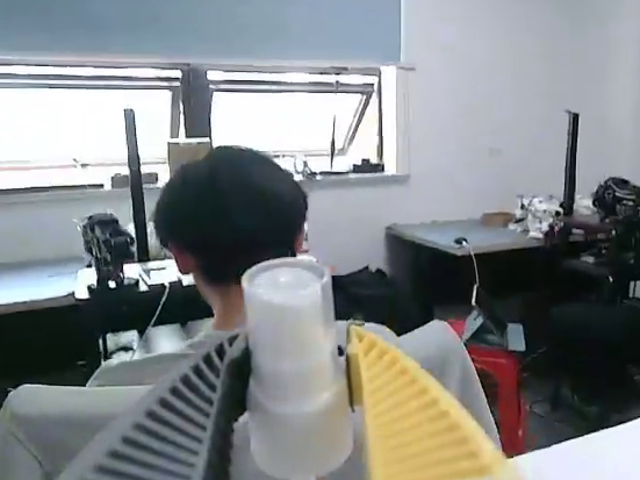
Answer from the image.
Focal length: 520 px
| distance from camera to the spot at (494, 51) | 258.5 cm |
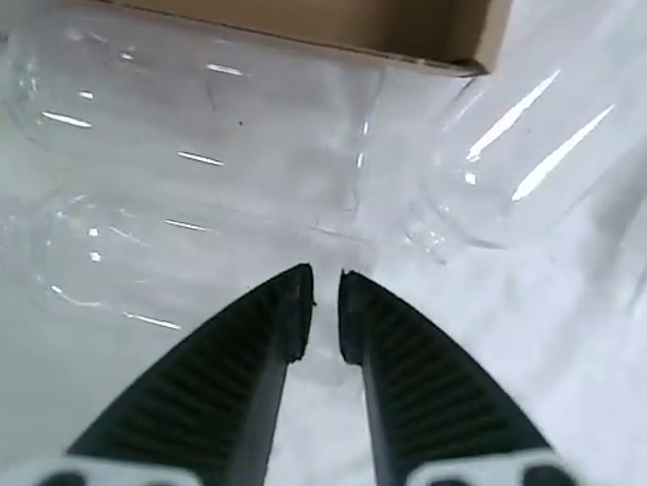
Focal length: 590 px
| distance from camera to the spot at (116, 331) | 20.7 cm |
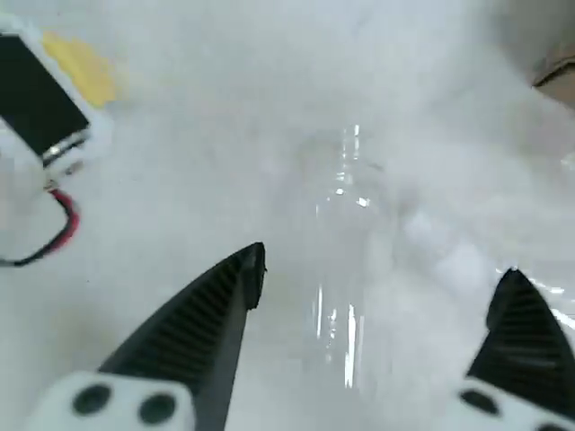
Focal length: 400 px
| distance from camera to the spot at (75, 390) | 7.3 cm |
